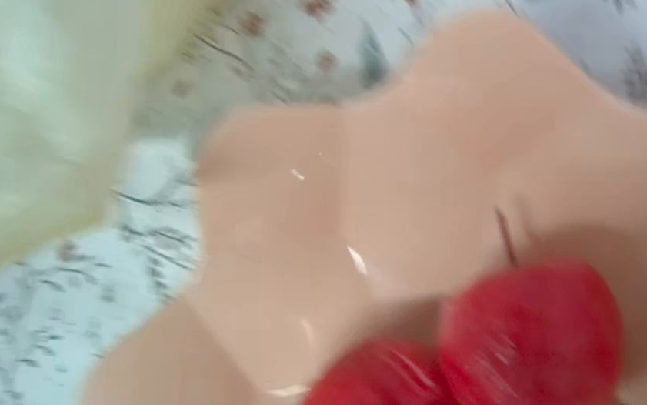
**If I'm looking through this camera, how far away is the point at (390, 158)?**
7.6 in

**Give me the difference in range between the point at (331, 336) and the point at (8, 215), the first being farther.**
2.5 in

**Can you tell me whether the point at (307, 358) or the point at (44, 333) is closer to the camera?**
The point at (307, 358)

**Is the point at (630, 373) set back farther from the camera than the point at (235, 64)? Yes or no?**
No

